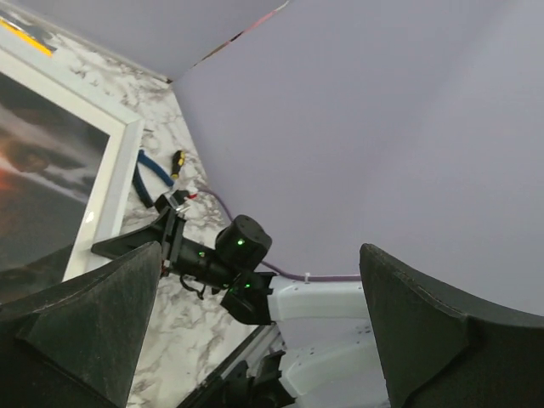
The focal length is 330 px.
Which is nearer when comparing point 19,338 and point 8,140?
point 19,338

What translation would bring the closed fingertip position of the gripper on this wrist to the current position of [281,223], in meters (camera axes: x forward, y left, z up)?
(0.743, -0.025, -0.021)

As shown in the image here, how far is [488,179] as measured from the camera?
71.1 centimetres

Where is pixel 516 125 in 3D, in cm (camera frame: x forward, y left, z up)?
(68.7, -50.4, 17.3)

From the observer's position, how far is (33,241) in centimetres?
42.7

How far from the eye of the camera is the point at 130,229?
593 millimetres

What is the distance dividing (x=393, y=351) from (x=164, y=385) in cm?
52.5

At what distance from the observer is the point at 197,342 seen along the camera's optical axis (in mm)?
632

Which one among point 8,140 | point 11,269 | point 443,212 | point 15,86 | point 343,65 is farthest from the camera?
point 343,65

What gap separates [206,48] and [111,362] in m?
0.939

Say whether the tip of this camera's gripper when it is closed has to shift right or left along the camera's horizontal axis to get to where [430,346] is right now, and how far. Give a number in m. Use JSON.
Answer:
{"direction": "right", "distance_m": 0.045}

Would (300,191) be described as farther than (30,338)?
Yes

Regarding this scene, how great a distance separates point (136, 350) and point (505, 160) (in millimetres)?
804

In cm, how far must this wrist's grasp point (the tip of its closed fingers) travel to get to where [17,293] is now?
39.0

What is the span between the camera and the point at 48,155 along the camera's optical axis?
492 millimetres

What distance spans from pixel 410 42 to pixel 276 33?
334mm

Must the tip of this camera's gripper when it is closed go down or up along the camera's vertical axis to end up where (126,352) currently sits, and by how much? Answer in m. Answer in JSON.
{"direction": "down", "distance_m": 0.031}

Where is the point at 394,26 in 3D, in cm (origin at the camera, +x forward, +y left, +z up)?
(76.5, -27.8, 42.1)

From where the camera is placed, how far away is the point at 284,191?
885mm

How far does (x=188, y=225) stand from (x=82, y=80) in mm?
351

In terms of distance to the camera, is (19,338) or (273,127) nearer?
(19,338)

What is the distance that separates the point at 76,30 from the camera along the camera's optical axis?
0.661m

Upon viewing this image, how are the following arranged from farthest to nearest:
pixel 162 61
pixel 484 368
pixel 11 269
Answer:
1. pixel 162 61
2. pixel 11 269
3. pixel 484 368

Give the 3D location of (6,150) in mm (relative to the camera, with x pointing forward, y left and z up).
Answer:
(439, 358, 77)

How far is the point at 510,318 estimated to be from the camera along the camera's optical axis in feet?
0.217

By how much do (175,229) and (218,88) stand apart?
23.05 inches

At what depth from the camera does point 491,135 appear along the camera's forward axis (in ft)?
2.314
